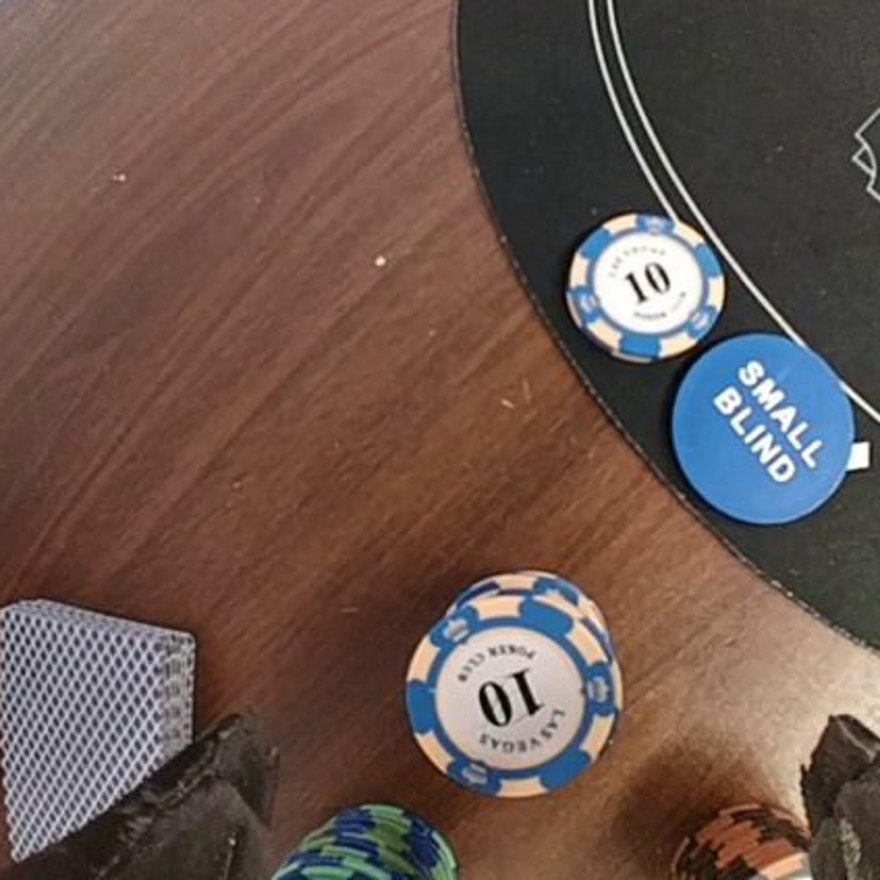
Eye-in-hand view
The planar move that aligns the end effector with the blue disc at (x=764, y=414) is six centimetres right and one centimetre up.
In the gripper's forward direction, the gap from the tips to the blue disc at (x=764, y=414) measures nine centimetres.
